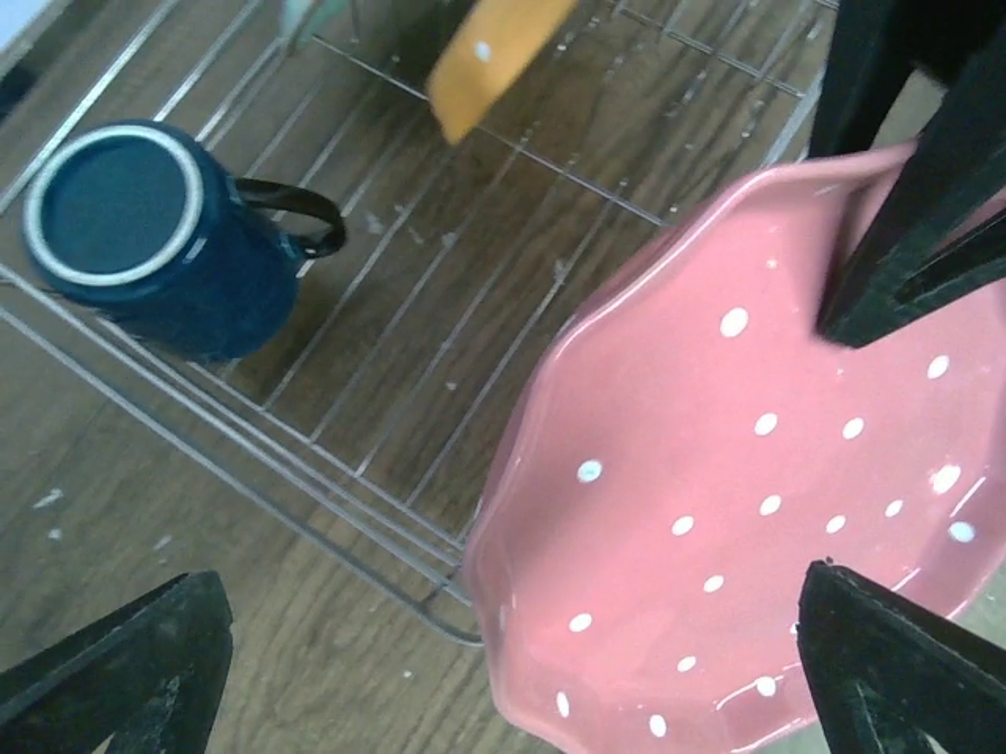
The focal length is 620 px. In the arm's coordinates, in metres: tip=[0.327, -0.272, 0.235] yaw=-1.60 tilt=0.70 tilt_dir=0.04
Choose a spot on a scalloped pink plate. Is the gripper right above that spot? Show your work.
Scalloped pink plate: pixel (697, 448)
Where the gripper would land: (525, 585)
Offset right in the picture ~ 0.043 m
Offset up in the picture ~ 0.032 m
Picture right, in the arm's axes = (cos(yaw), sin(yaw)) = (cos(-1.60), sin(-1.60)) = (-0.029, -1.000)
Picture up, in the arm's axes = (-sin(yaw), cos(yaw)) = (1.000, -0.029)
Move = offset right * picture right + offset up * picture up = 0.043 * (-0.029, -1.000) + 0.032 * (1.000, -0.029) = (0.031, -0.044) m
Goal = tip + move = (0.327, -0.272) + (0.031, -0.044) = (0.358, -0.316) m
Length of the move = sqrt(0.031**2 + (-0.044)**2) = 0.054 m
Lined up (within 0.02 m)? 0.054 >= 0.02, so no
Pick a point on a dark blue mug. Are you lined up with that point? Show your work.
Dark blue mug: pixel (142, 231)
Where the gripper would land: (525, 585)
Offset right in the picture ~ -0.151 m
Offset up in the picture ~ 0.129 m
Picture right, in the arm's axes = (cos(yaw), sin(yaw)) = (cos(-1.60), sin(-1.60)) = (-0.029, -1.000)
Picture up, in the arm's axes = (-sin(yaw), cos(yaw)) = (1.000, -0.029)
Move = offset right * picture right + offset up * picture up = -0.151 * (-0.029, -1.000) + 0.129 * (1.000, -0.029) = (0.133, 0.147) m
Goal = tip + move = (0.327, -0.272) + (0.133, 0.147) = (0.460, -0.125) m
Length of the move = sqrt(0.133**2 + 0.147**2) = 0.198 m
Lined up (within 0.02 m)? 0.198 >= 0.02, so no
